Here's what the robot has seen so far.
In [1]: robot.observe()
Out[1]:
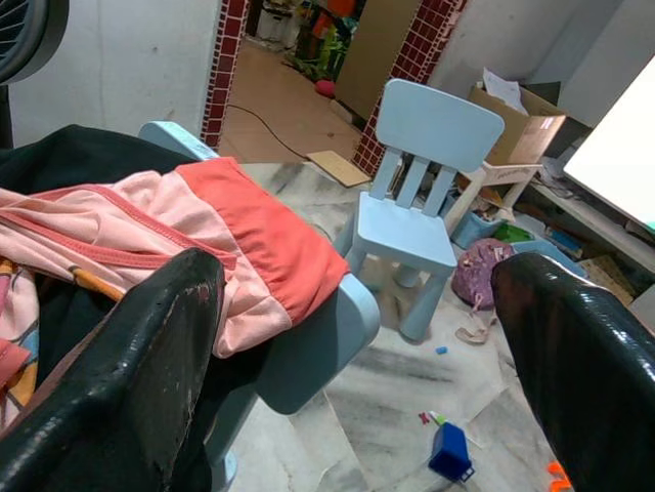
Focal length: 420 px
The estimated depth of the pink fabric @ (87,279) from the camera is 24.7 centimetres.
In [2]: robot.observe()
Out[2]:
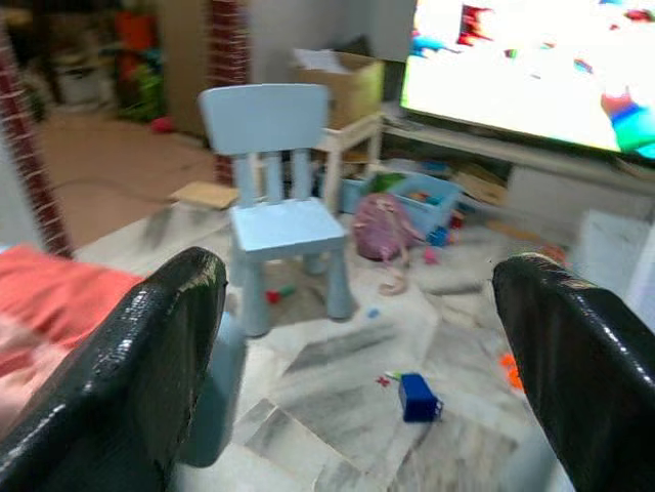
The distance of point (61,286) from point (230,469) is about 72.8 centimetres.
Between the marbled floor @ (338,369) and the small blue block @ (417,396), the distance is 23.9 centimetres.
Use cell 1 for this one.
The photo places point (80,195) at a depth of 30.5 centimetres.
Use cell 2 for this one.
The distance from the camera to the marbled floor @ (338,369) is 115.4 centimetres.
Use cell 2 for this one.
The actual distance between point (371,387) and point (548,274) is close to 109.9 centimetres.
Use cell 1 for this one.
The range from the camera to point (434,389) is 119.7 centimetres.
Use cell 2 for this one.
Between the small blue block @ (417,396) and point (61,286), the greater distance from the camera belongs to the small blue block @ (417,396).
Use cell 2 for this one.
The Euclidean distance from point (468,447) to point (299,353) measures 49.5 centimetres.
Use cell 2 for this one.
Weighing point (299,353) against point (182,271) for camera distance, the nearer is point (182,271).
